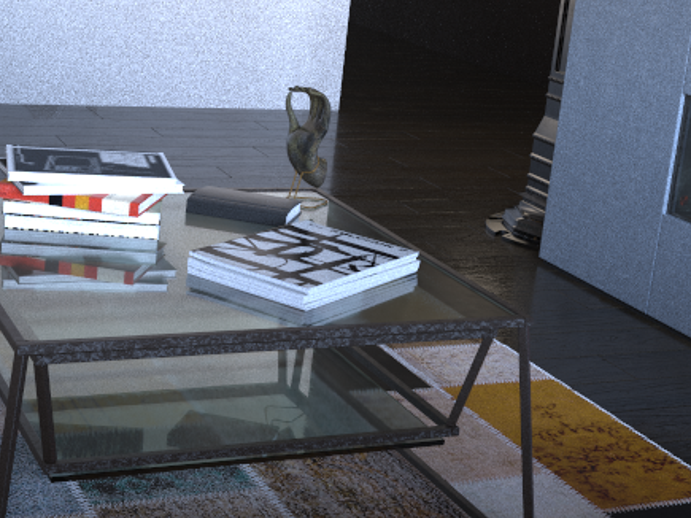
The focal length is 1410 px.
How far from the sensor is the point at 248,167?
4.69m

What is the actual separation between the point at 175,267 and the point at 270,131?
324 cm

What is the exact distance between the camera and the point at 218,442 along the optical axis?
6.71 ft

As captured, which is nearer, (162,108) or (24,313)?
(24,313)

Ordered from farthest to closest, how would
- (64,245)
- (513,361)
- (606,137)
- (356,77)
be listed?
(356,77), (606,137), (513,361), (64,245)

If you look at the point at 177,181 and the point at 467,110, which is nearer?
the point at 177,181

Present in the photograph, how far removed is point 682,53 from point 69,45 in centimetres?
274

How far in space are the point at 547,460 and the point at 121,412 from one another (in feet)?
2.83

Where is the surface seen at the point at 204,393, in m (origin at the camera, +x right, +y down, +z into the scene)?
(-0.22, 0.21, 2.22)

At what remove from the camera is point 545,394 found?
2.91 metres

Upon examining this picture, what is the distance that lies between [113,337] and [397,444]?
0.52m

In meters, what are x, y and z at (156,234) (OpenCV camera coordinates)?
(-0.30, -0.04, 2.27)

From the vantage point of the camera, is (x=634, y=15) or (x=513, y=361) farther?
(x=634, y=15)

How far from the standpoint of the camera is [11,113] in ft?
16.8

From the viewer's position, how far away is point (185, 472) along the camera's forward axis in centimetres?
237

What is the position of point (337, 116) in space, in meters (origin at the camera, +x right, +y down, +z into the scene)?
(-0.03, -0.59, 5.77)

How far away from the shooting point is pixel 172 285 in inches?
80.4

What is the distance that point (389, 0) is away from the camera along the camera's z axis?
865 cm

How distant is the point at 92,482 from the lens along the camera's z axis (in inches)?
90.6

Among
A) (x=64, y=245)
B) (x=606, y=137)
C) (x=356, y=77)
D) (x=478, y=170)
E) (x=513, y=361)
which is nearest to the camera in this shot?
(x=64, y=245)

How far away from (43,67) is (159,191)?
126 inches

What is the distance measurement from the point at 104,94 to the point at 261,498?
11.2ft

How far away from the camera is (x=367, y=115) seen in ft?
19.3
